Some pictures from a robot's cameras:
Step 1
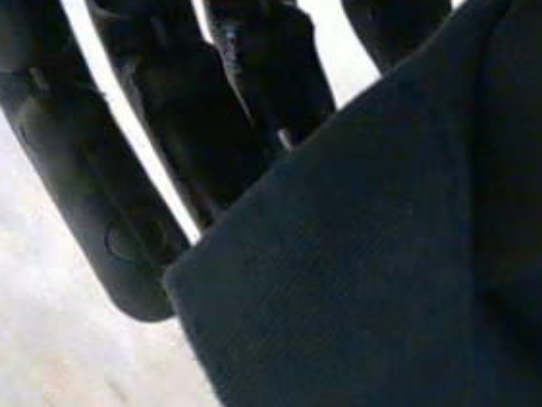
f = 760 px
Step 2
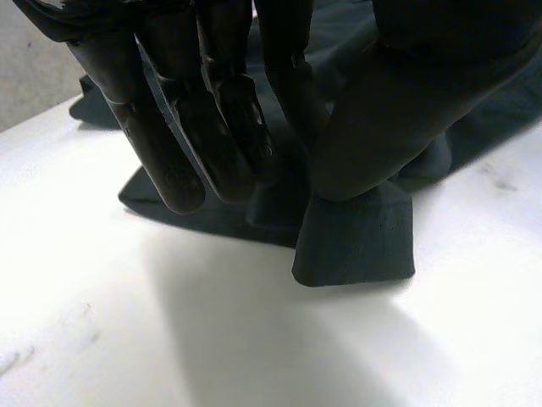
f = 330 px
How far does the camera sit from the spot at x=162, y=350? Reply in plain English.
In this image, the depth of the spot at x=162, y=350 is roughly 162 mm.
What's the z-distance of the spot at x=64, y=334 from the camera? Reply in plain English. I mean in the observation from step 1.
The camera is separated from the spot at x=64, y=334 by 703 mm.
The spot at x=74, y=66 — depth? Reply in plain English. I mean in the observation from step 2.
The depth at the spot at x=74, y=66 is 606 mm.
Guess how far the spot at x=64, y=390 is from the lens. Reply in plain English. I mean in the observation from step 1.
The depth at the spot at x=64, y=390 is 674 mm.
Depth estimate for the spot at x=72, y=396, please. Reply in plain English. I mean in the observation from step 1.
The camera is separated from the spot at x=72, y=396 by 670 mm.
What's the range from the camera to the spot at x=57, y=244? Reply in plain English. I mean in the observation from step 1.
The depth of the spot at x=57, y=244 is 754 mm.
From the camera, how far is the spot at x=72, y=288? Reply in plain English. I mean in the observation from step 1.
The spot at x=72, y=288 lies at roughly 726 mm from the camera.
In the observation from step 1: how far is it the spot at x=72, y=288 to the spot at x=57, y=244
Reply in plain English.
The real-world distance between the spot at x=72, y=288 and the spot at x=57, y=244 is approximately 53 mm.
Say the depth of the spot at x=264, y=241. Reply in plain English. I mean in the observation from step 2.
Measured from the camera, the spot at x=264, y=241 is 197 mm away.
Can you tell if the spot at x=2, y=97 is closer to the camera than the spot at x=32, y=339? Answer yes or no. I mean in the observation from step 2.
No.
